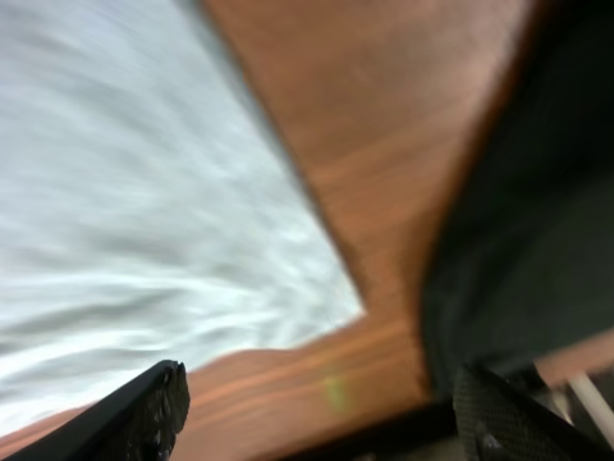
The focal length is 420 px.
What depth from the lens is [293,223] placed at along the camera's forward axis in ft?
0.507

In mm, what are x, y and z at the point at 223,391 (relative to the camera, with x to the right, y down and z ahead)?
(-47, 90, 234)

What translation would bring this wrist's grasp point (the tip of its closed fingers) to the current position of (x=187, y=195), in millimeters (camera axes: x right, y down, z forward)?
(-43, -46, 44)

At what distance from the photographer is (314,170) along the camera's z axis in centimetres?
14.0

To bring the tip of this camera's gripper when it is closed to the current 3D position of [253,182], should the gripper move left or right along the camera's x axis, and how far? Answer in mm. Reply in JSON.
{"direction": "left", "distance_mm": 21}

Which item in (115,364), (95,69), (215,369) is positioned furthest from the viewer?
(215,369)

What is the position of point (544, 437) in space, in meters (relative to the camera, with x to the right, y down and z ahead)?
(0.035, 0.030, 0.059)

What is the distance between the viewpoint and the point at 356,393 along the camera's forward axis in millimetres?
264

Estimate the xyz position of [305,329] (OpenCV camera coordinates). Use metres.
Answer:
(-0.001, 0.048, 0.203)

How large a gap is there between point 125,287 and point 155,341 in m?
0.038

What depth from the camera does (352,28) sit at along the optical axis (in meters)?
0.111

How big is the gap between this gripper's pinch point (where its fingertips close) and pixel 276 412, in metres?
0.190

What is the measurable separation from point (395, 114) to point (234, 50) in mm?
53

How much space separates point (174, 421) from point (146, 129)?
7.9 centimetres

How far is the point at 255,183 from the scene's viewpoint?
0.140m

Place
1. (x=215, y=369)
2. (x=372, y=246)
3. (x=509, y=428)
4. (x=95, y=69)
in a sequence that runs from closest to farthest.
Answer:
(x=509, y=428), (x=95, y=69), (x=372, y=246), (x=215, y=369)

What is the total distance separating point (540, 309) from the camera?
223 mm

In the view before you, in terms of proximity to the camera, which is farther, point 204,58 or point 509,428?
point 204,58

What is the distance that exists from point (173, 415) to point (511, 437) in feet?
0.218

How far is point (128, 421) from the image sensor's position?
0.069m

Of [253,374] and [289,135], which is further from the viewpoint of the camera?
[253,374]

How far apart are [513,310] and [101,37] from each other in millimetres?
216

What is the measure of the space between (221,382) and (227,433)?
0.067 metres

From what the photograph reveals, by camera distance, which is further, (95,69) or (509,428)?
(95,69)

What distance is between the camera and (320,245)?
0.164 metres

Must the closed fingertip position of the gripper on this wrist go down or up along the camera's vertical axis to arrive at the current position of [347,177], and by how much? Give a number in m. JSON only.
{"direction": "up", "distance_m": 0.053}

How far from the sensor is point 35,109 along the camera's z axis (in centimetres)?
11.2
